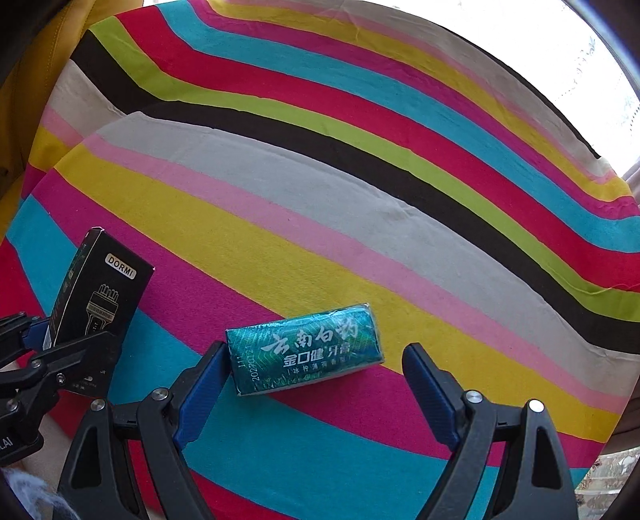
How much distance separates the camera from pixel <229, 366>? ~11.0 centimeters
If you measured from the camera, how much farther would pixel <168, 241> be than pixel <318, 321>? ~3.5 centimeters
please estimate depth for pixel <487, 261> ~17.8 centimeters
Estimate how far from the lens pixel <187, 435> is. ~6.0 centimeters
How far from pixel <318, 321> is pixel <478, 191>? ~23.7 centimeters
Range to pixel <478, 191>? ~21.7 centimeters
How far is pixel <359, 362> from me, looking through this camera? ~10.6 centimeters
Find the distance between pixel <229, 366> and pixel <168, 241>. ~9.5 centimeters
